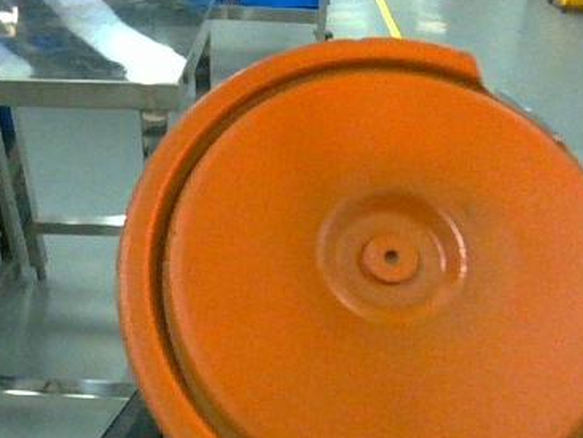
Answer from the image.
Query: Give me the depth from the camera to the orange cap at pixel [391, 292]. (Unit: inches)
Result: Around 2.7 inches
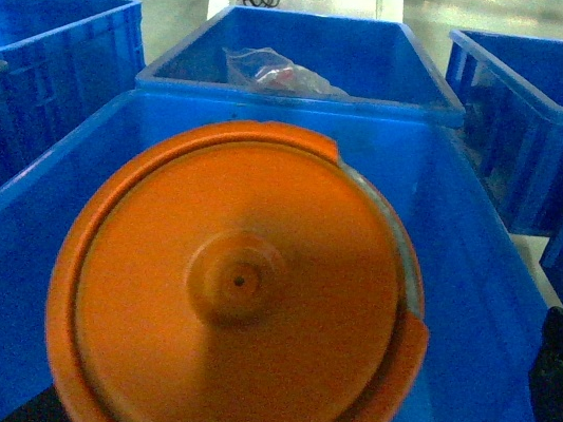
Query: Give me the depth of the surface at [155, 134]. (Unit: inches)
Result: Around 18.2 inches
